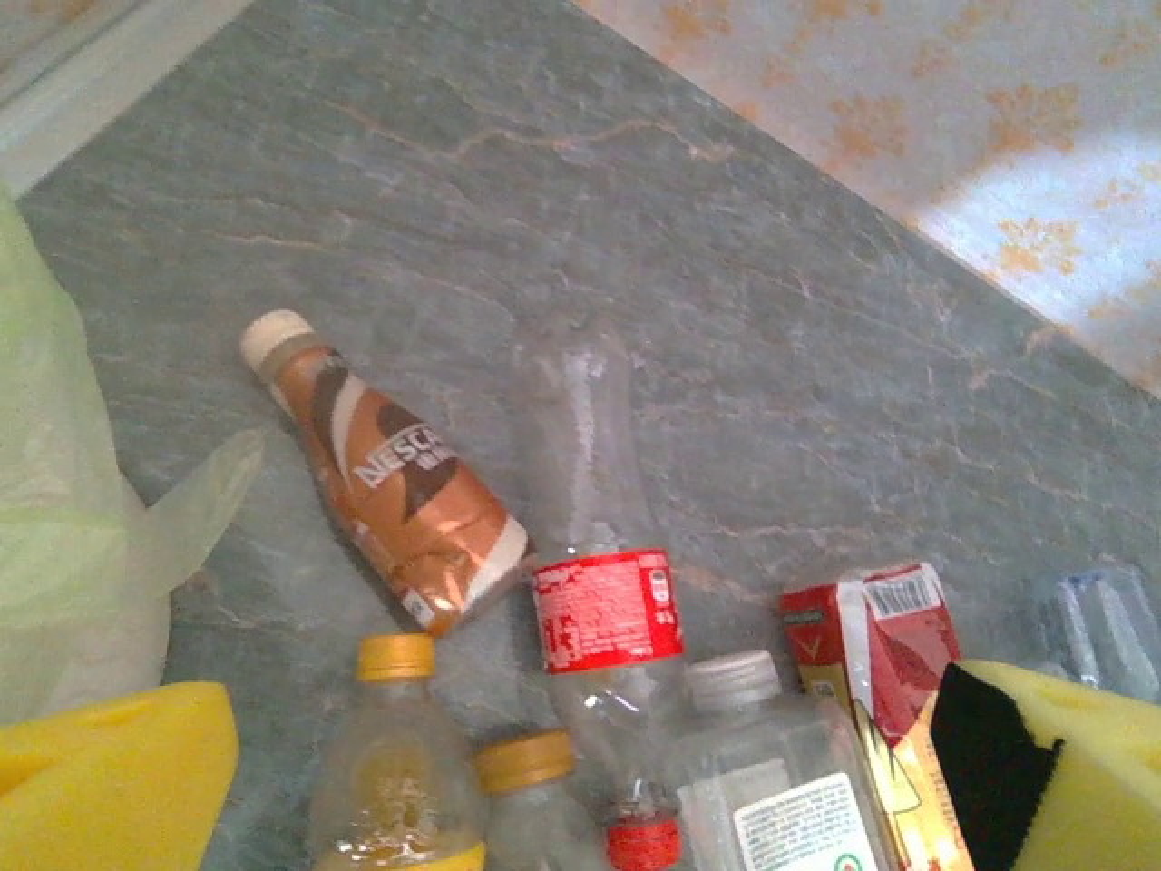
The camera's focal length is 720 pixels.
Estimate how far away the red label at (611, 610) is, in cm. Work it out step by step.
Real size ≈ 5.7 cm
Edges: (540, 621), (673, 601)
Size in pixels = √((673 − 540)² + (621 − 601)²) = 134 px
Depth = focal length × real size ÷ size in pixels = 720 × 5.7 ÷ 134 = 30.6 cm
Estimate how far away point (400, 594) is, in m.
0.287
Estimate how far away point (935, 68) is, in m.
0.425
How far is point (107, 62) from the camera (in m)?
0.384
